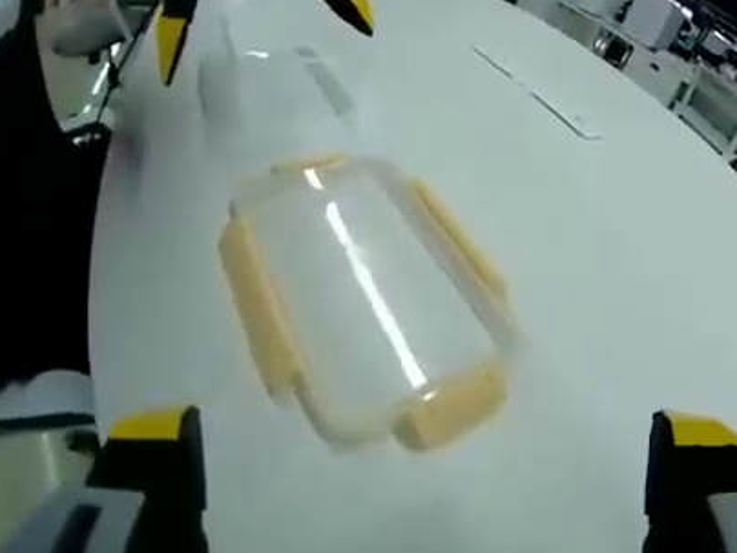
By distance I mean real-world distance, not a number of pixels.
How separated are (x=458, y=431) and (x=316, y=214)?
17.7 cm

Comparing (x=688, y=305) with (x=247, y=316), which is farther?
(x=688, y=305)

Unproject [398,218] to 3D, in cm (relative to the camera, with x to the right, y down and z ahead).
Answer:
(2.3, -4.4, 28.9)

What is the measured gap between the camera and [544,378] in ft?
0.729

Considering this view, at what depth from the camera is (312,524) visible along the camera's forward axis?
0.515ft

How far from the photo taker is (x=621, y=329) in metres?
0.255

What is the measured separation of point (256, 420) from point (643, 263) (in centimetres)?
36.0

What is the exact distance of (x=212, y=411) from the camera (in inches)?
7.23

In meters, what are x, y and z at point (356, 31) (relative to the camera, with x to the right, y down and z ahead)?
(-0.032, -0.408, 0.553)

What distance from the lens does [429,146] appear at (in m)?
0.359

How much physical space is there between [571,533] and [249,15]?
806mm

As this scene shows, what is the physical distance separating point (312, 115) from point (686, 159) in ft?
2.275

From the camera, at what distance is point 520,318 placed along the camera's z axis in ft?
0.815

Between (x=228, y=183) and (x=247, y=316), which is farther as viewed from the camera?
(x=228, y=183)

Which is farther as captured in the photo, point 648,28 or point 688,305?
point 648,28

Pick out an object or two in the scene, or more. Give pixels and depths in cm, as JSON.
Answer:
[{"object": "strip", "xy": [539, 99], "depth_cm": 50.7}, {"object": "box", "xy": [274, 81], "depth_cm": 39.9}]

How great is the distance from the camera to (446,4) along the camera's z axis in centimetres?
84.6

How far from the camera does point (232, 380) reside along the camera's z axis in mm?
196
